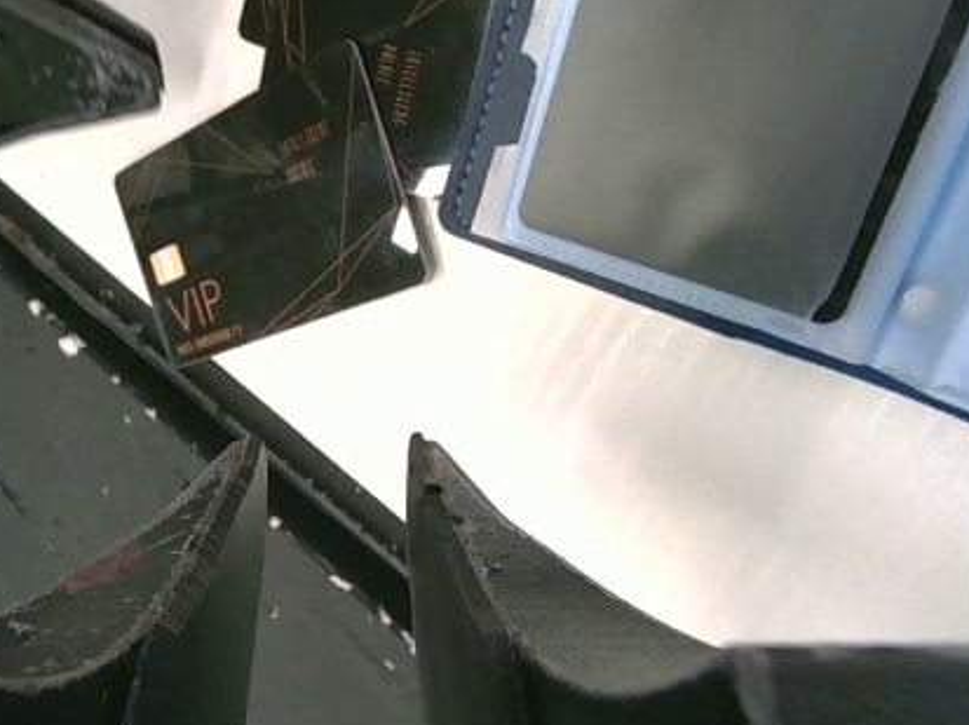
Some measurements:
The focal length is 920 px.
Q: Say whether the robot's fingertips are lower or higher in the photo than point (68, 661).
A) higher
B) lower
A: A
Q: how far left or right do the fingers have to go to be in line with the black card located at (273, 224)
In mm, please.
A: 16 mm left
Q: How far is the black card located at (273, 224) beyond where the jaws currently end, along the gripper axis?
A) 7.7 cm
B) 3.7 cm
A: A
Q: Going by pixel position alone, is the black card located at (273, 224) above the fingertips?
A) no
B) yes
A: B
